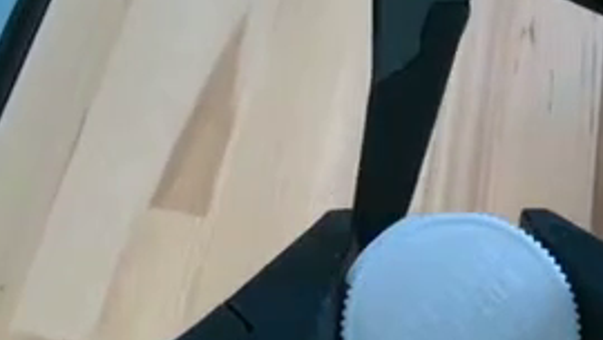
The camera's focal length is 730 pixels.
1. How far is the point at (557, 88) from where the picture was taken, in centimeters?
It's 34.8 centimeters away.
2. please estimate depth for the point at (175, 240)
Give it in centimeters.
36.6 centimeters.
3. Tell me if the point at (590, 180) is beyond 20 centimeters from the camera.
Yes
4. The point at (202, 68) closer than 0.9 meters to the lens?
Yes
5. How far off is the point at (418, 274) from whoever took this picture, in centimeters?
That's 8.5 centimeters.
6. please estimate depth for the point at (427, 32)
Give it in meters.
0.121 meters from the camera.
